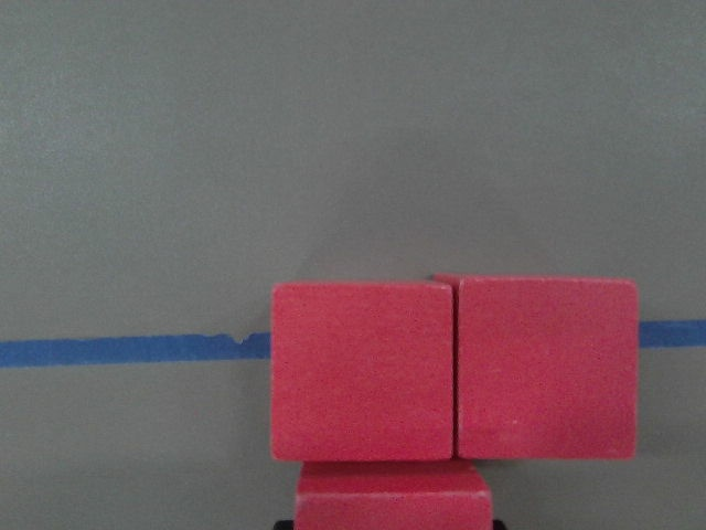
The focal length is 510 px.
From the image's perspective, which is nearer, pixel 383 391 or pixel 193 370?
pixel 383 391

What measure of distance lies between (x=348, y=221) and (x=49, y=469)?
5.75 inches

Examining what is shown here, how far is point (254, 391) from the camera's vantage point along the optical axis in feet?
0.632

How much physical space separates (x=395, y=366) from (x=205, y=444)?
3.62 inches

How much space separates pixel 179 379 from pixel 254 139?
94mm

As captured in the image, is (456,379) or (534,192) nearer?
(456,379)

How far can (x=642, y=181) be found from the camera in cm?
19.4

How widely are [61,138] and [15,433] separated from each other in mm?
112

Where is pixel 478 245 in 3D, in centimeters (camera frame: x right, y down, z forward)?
(4.7, -0.8, 19.4)

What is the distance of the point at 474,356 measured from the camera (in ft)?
0.470

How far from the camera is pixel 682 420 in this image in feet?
0.638

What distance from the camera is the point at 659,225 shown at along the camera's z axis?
7.66 inches

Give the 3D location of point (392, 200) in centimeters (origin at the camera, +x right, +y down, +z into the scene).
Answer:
(1.5, -2.5, 19.3)

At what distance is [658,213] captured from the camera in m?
0.195

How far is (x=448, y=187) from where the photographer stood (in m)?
0.193

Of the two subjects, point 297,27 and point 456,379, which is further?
point 297,27

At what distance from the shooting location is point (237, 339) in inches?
7.58

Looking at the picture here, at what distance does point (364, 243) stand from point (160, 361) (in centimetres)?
8.8

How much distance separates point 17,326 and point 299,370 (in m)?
0.121

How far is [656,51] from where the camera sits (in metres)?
0.194

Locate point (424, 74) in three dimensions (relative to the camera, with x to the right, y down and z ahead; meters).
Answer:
(0.027, -0.073, 0.193)
